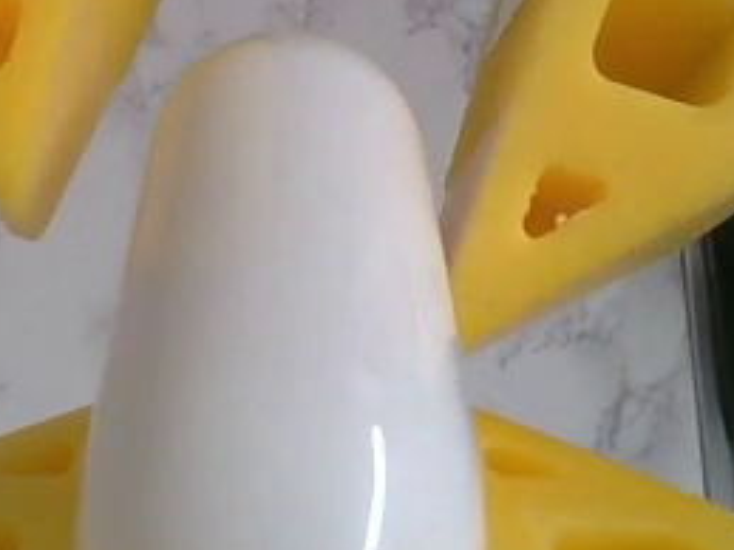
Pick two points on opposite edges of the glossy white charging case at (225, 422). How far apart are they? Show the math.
Actual span ≈ 2.3 cm
Edge pixels: (92, 422), (471, 422)
Apparent span = 471 − 92 = 379 px
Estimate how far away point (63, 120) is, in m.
0.091
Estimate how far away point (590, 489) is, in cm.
7.1
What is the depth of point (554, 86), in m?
0.080
